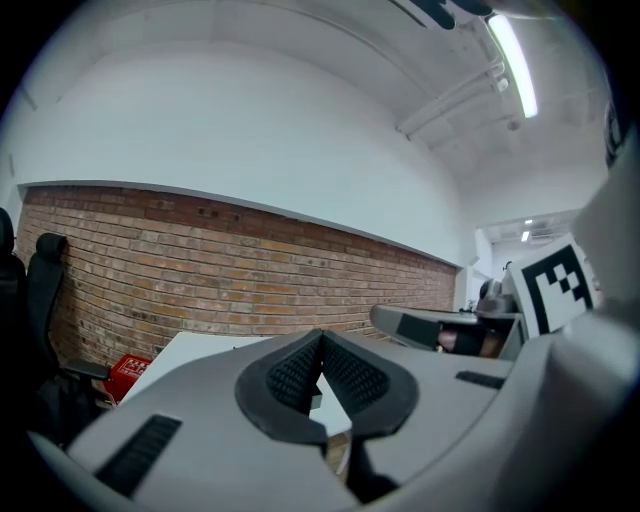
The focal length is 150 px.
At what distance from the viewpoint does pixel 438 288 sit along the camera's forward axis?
5.474 feet

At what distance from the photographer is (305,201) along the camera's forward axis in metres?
0.765

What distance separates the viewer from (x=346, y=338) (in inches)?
3.67

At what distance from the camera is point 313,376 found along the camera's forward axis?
0.091 metres

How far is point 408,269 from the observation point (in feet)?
4.429

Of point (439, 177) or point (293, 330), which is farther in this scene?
point (439, 177)

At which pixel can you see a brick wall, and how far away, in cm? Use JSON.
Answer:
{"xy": [201, 271], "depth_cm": 64.4}

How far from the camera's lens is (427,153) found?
161.2cm

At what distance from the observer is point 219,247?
2.270 feet

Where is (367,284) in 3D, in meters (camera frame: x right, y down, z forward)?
(0.359, 0.217, 1.097)

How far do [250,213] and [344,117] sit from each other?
42.07 inches

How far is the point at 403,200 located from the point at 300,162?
92.9 cm

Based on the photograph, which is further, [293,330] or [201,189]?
[293,330]

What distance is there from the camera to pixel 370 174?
1.007 m

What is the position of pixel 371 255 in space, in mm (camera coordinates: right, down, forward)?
(401, -2, 1135)

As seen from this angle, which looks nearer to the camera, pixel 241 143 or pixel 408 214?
pixel 241 143

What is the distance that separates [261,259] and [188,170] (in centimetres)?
57.9

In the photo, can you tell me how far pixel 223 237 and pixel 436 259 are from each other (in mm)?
2017
